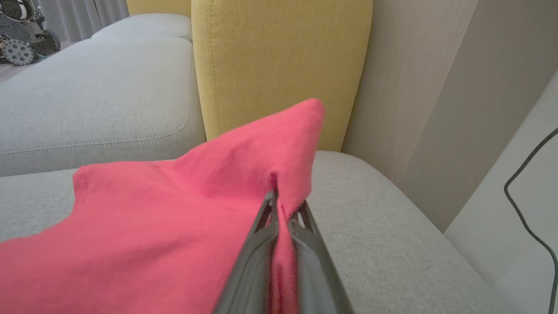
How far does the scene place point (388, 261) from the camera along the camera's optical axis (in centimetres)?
22.7

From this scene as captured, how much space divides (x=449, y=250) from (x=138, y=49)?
1167 millimetres

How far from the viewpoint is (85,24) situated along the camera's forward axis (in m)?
2.76

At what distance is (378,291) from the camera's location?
0.656 ft

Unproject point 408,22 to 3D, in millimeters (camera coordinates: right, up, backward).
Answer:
(197, 204, -371)

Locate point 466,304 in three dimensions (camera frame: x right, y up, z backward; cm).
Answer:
(16.7, -13.1, -19.3)

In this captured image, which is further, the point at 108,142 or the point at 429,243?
the point at 108,142

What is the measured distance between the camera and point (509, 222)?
45.3cm

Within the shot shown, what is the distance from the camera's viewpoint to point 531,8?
0.989 ft

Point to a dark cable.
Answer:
(515,204)

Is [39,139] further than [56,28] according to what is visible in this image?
No

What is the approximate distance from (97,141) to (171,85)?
29.8 cm

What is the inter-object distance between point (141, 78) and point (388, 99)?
25.80 inches

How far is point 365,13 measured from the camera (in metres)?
0.42

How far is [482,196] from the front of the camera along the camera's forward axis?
506 mm

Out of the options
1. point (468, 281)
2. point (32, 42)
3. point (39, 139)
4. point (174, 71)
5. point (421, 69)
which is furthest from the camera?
point (32, 42)

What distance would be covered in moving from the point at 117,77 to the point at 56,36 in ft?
8.71

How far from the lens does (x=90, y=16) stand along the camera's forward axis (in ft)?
9.01
